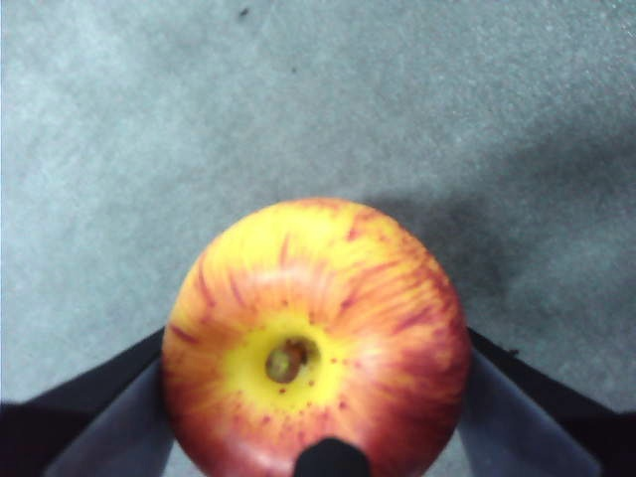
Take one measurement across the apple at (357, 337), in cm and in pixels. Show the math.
True size: about 6.2 cm
Endpoints: (164, 337), (467, 337)
Apparent size = 467 - 164 = 303 px
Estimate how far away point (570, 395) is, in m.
0.089
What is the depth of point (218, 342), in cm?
8.6
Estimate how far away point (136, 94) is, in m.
0.156
